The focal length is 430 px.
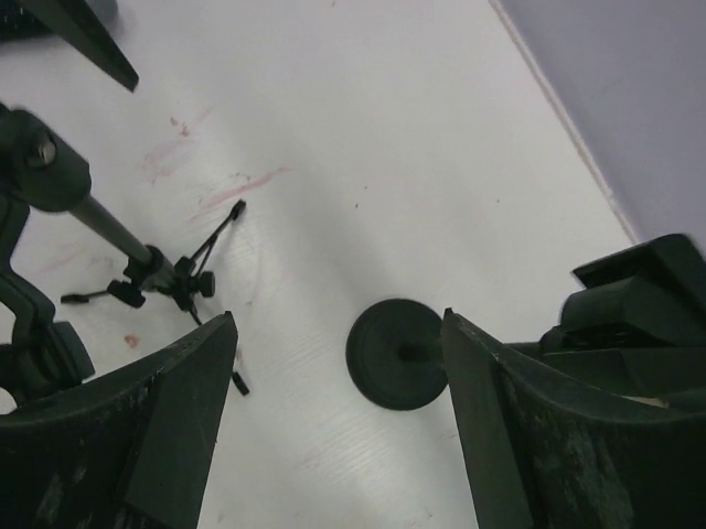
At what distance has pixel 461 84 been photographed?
0.52 m

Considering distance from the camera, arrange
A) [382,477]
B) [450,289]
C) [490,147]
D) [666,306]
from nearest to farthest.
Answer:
[666,306], [382,477], [450,289], [490,147]

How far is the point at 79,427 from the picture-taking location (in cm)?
6.7

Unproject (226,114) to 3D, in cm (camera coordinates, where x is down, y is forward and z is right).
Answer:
(-15.9, 44.8, -13.4)

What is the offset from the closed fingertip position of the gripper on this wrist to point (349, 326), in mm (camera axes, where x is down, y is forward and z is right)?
(40, 282, -1)

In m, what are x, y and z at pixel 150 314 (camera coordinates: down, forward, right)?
(0.044, 0.394, -0.188)

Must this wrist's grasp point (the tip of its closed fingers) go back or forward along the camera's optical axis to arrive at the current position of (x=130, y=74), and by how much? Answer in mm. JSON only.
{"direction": "forward", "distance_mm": 30}

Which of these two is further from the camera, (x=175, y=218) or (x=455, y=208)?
(x=455, y=208)

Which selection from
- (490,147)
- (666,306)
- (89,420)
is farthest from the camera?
(490,147)

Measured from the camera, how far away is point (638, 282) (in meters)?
0.13

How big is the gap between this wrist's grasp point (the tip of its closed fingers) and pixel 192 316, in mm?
293

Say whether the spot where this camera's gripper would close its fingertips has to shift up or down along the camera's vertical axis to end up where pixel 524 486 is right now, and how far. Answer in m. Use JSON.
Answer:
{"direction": "down", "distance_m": 0.020}

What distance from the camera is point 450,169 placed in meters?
0.49

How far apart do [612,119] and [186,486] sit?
57.4 cm

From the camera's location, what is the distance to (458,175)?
1.614 feet

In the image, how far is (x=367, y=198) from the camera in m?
0.46

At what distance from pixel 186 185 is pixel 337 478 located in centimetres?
31.6

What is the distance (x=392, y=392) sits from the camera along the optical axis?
0.41 meters

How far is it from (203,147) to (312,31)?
0.19 metres

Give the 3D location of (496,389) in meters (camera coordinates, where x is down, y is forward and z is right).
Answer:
(0.026, 0.092, 0.030)

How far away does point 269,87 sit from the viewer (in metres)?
0.47

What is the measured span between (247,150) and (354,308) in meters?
0.20

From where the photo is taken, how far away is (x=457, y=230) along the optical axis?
0.48 m

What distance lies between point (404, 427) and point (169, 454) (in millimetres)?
356

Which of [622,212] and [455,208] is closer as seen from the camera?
[455,208]

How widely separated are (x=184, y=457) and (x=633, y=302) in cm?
13.1

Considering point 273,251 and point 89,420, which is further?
point 273,251
